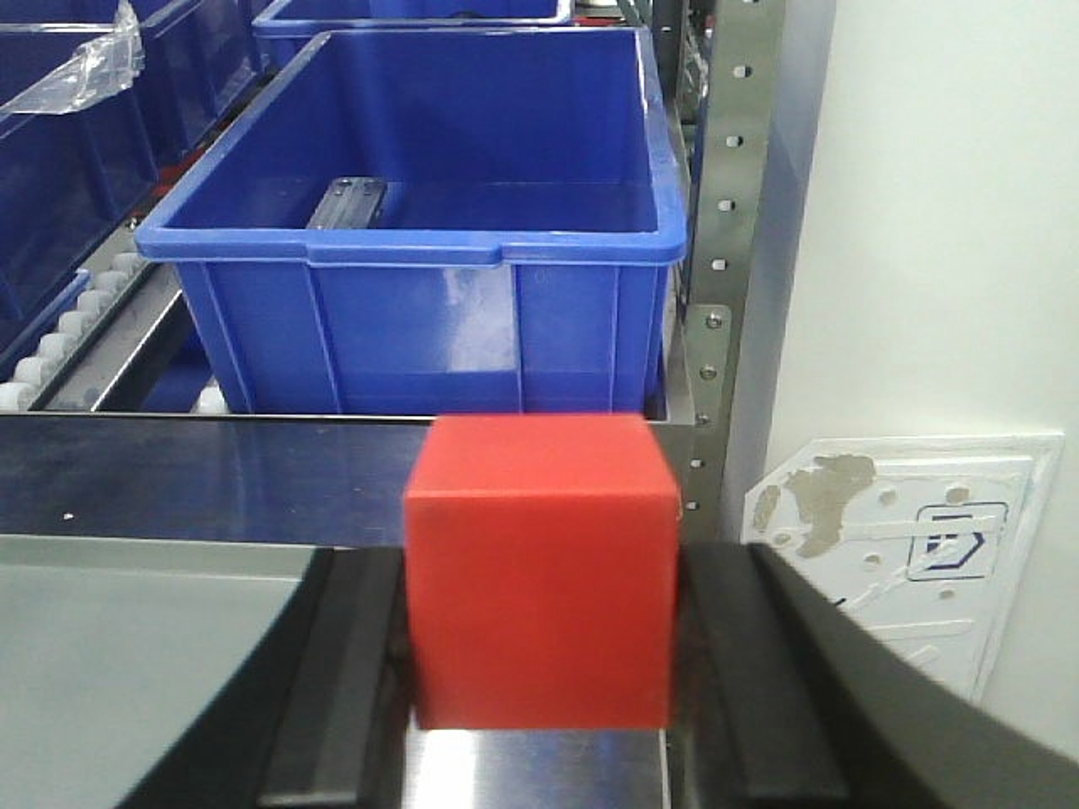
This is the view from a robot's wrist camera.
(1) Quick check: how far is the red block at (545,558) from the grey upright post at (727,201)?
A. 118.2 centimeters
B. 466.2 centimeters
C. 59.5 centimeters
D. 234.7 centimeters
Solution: C.
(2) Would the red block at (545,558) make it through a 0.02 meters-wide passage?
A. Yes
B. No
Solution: B.
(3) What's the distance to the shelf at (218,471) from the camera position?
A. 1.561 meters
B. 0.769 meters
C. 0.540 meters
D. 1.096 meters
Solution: C.
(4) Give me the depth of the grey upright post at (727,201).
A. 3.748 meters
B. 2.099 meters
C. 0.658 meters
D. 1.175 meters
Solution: C.
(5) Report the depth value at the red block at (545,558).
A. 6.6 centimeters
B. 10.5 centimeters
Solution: B.
